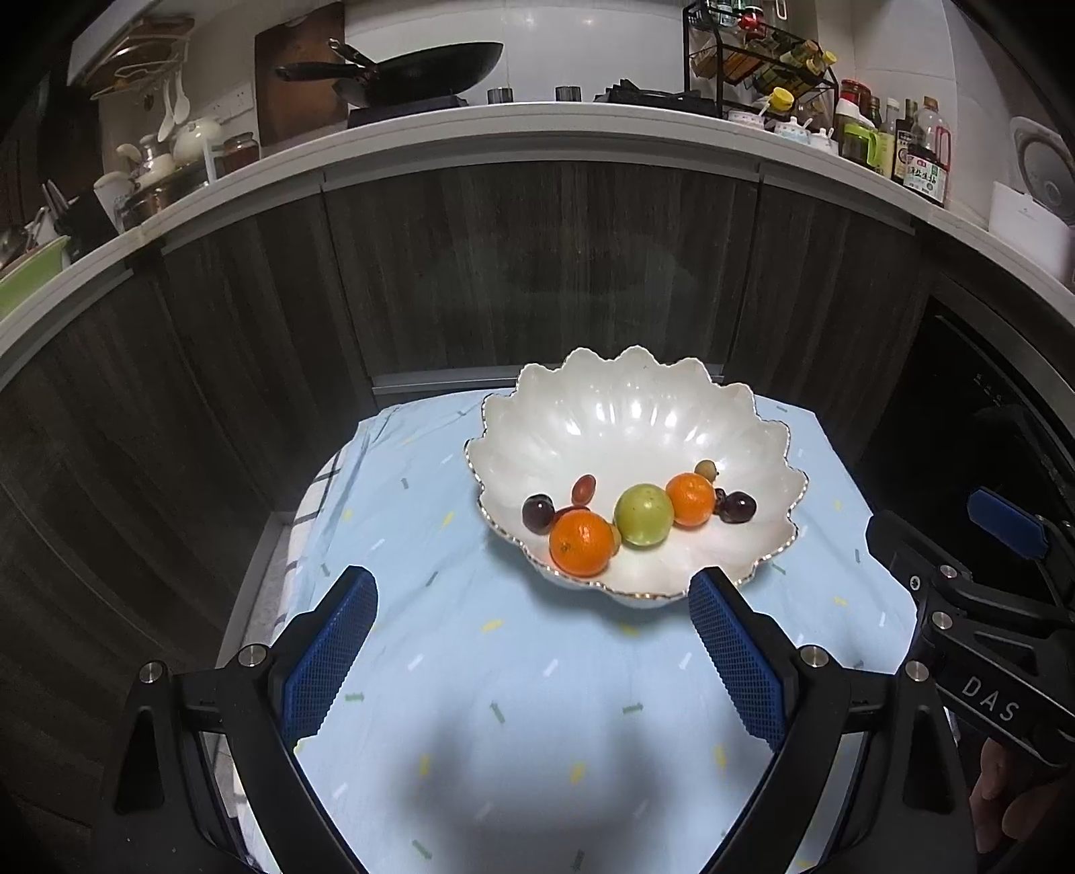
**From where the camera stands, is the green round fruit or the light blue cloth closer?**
the light blue cloth

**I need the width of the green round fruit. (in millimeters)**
48 millimeters

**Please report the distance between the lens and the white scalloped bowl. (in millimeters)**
427 millimeters

